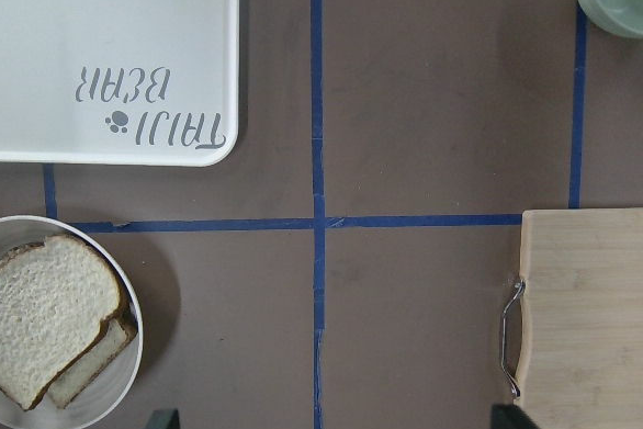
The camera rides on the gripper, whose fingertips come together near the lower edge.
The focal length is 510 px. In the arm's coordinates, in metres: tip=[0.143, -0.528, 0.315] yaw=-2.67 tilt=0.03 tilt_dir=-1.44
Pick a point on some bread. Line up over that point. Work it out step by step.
Bread: at (44, 305)
Where the gripper would land: (304, 275)
Gap right in the image ≈ -0.226 m
Gap up in the image ≈ -0.017 m
Image right, in the arm's axes = (cos(yaw), sin(yaw)) = (cos(-2.67), sin(-2.67)) = (-0.891, -0.454)
Image up, in the arm's axes = (-sin(yaw), cos(yaw)) = (0.454, -0.891)
Move = gap right × image right + gap up × image up = -0.226 × (-0.891, -0.454) + (-0.017) × (0.454, -0.891) = (0.194, 0.118) m
Goal = tip + move = (0.143, -0.528) + (0.194, 0.118) = (0.337, -0.410) m
Length of the move = √(0.194² + 0.118²) = 0.227 m
Lined up already (within 0.02 m)? 0.227 ≥ 0.02, so no
